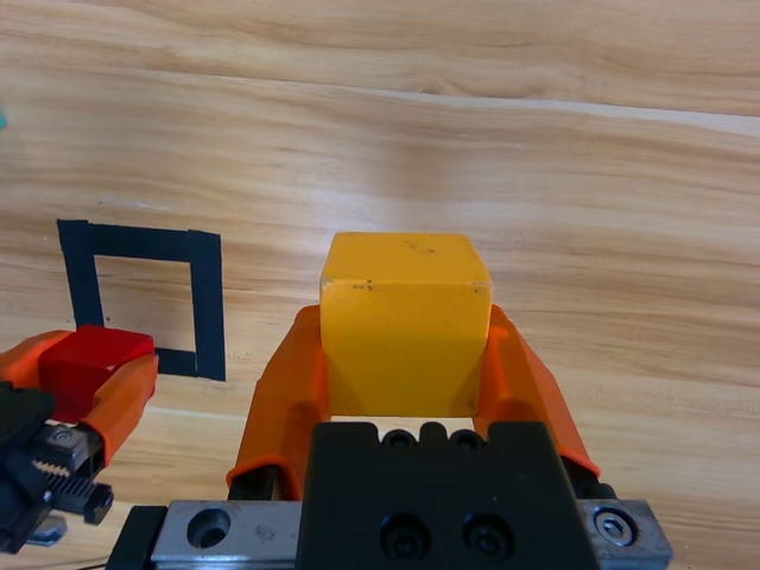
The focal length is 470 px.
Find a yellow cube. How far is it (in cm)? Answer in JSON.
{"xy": [405, 297], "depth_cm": 11.1}
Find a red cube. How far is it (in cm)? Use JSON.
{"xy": [77, 365], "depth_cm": 23.3}
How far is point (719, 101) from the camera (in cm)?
23.9
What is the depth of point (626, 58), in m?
0.235
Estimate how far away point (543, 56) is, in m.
0.236
